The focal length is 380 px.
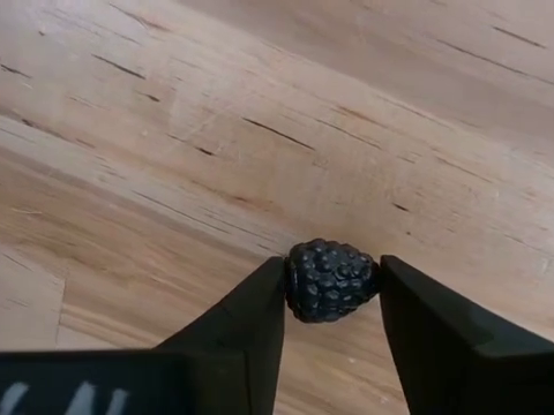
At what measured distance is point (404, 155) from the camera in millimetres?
99

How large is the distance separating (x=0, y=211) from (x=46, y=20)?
6.2cm

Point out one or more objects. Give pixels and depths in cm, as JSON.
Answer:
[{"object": "small dark blackberry", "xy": [328, 280], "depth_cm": 9.6}]

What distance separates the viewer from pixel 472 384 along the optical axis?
0.06 meters

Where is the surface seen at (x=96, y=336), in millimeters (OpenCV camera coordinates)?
(-65, 47, 139)

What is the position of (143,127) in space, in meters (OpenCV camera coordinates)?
(-0.037, -0.022, 0.106)

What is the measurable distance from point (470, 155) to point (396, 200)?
0.02 m

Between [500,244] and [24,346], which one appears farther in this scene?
[24,346]

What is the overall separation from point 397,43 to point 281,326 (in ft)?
0.24

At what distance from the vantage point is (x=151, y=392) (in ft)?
0.12

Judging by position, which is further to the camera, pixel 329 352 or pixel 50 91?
pixel 329 352

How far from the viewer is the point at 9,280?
0.14 m

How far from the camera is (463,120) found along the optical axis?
9.3 cm

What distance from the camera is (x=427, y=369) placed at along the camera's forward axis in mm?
72

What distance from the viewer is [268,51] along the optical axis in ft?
0.31

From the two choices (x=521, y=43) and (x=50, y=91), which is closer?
(x=521, y=43)

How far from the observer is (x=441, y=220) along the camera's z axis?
0.342ft

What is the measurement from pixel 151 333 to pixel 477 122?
0.12 meters
